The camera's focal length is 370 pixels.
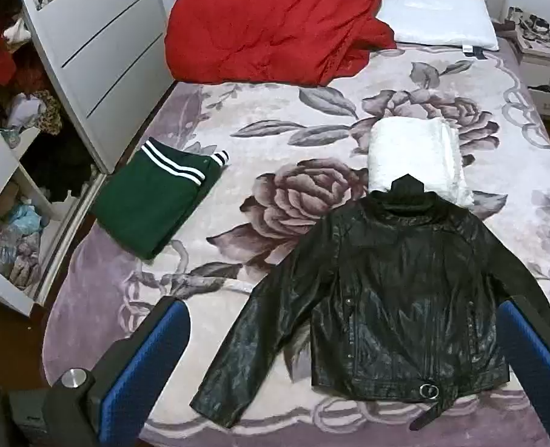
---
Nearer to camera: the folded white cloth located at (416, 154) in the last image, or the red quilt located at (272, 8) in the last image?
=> the folded white cloth
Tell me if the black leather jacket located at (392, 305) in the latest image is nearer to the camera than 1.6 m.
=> yes
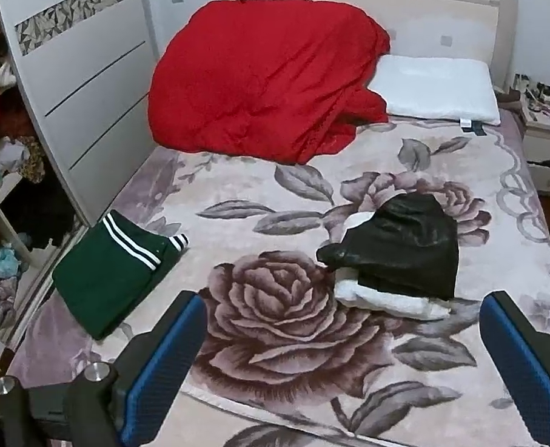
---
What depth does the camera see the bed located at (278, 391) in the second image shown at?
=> 0.706 m
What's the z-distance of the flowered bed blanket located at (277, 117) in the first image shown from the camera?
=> 1.166 m
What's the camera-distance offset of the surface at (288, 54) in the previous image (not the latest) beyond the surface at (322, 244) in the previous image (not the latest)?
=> 0.384 m
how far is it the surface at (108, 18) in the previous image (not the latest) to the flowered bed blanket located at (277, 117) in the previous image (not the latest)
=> 1.151 m
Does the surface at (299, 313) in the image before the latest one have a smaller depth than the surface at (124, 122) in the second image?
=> yes
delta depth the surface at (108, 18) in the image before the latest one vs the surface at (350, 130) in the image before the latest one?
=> 0.434 m
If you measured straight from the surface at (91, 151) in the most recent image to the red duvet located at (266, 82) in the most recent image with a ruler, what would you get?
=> 1.030 m
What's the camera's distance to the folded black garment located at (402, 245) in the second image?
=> 0.745 m
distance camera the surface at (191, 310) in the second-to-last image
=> 0.824 m
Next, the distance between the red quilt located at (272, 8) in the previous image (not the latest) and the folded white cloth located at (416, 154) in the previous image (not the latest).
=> 0.820 m
